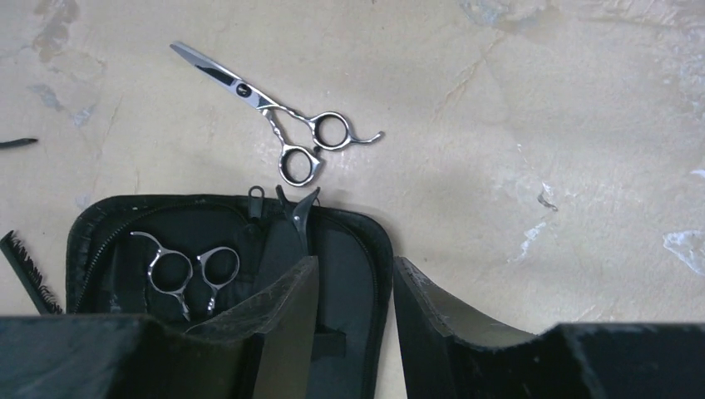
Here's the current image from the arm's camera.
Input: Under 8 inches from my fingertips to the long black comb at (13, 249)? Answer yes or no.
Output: no
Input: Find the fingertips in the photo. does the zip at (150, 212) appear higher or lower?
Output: higher
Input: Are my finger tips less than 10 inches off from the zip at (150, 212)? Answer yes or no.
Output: yes
